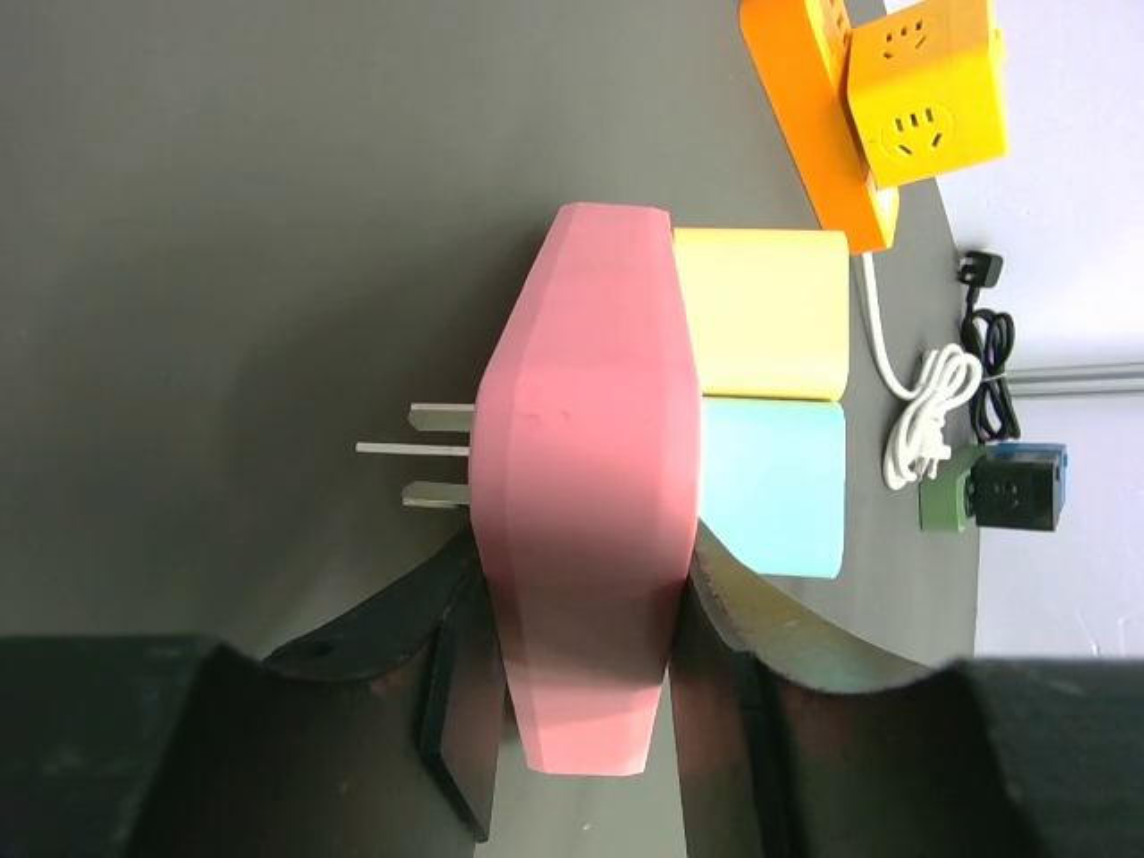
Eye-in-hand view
If the pink socket block located at x=585, y=424 were picked up and set down at the yellow plug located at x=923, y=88, it would have traveled across the image to the right.
Along the camera's depth axis, the yellow plug relative to the pink socket block located at x=585, y=424 is farther.
Toward the yellow plug, the pink socket block located at x=585, y=424 must move in the image in this vertical direction: up.
